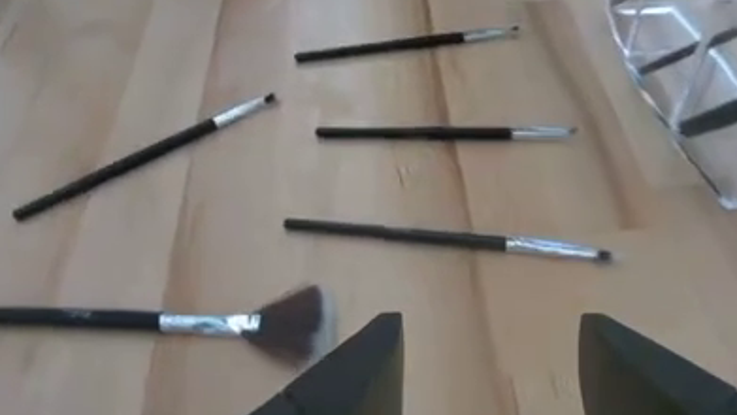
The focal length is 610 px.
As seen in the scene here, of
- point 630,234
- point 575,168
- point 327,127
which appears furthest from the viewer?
point 327,127

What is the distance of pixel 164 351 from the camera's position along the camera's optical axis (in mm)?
254

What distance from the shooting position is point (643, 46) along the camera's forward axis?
1.195ft

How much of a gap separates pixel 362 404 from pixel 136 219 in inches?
10.11

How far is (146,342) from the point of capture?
25.7 cm

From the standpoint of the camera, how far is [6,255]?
293 millimetres

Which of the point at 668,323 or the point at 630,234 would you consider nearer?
the point at 668,323

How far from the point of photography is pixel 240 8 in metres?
0.42

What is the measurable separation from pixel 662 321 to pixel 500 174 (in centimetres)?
10.6

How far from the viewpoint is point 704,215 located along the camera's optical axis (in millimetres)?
277

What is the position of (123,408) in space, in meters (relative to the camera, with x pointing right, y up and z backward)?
(-0.092, -0.076, -0.240)

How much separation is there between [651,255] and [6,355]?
276 millimetres

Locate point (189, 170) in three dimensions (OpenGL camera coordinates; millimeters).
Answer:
(-89, 18, -321)

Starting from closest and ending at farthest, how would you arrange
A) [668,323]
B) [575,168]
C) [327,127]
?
[668,323], [575,168], [327,127]

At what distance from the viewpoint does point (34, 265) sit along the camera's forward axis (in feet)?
0.95

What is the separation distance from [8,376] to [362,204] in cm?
16.0

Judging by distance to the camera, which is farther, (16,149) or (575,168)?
(16,149)

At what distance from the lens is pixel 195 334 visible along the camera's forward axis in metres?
0.26

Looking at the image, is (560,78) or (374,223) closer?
(374,223)

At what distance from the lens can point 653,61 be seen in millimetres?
353

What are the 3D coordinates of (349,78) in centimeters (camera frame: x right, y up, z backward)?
(-1.0, 7.5, -36.2)

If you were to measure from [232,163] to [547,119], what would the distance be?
0.17 meters

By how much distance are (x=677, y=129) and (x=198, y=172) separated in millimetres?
252
